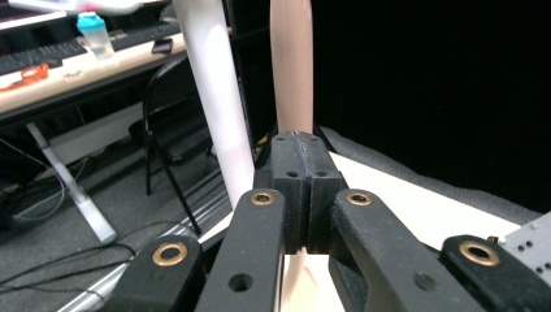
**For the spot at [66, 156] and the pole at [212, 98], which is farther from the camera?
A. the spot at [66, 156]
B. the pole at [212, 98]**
A. the spot at [66, 156]

